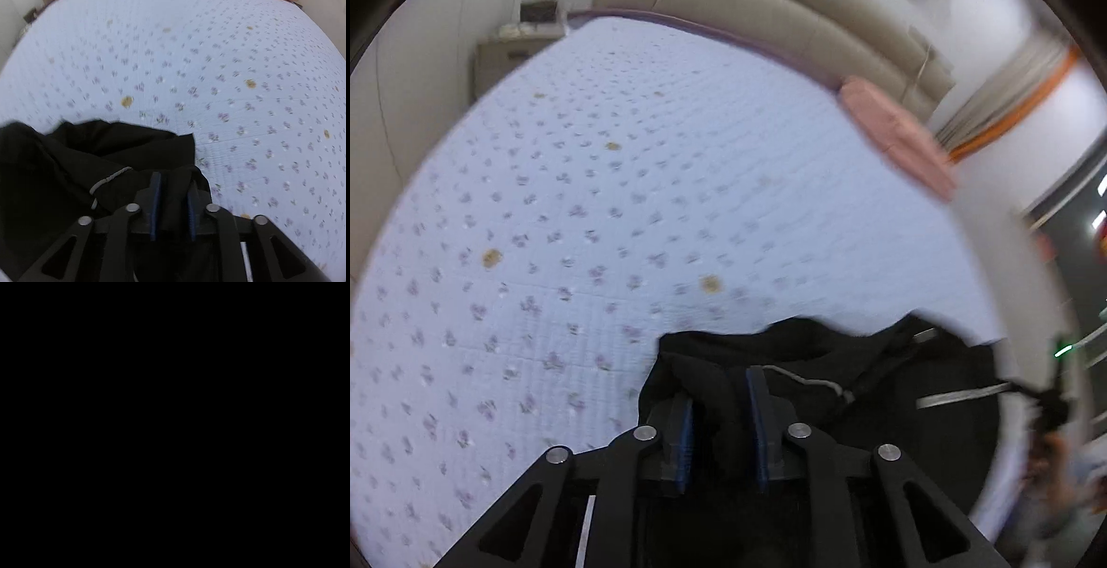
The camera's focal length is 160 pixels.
- Estimate the camera's range to the spot at pixel column 185, row 66.
- It's 262 mm away.
- What distance is the spot at pixel column 243, row 175 from the camera at?
- About 199 mm from the camera.
- How far from the camera would you say the spot at pixel column 54, row 74 is?
- The spot at pixel column 54, row 74 sits about 281 mm away.
- In three-dimensional space, how far apart are the bed cover seen at column 226, row 67 and the spot at pixel column 185, row 66?
- Just about 78 mm.
- How far off is the bed cover seen at column 226, row 67 from whoever took this picture?
- 261 mm or so.
